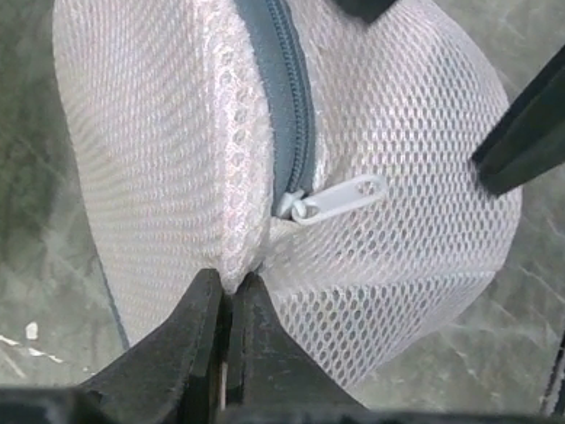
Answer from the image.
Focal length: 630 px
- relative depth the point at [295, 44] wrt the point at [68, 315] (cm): -17.7
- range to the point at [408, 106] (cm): 17.6
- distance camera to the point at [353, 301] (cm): 17.4
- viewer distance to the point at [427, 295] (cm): 19.7
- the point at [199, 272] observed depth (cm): 14.0
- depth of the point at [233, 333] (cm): 10.6
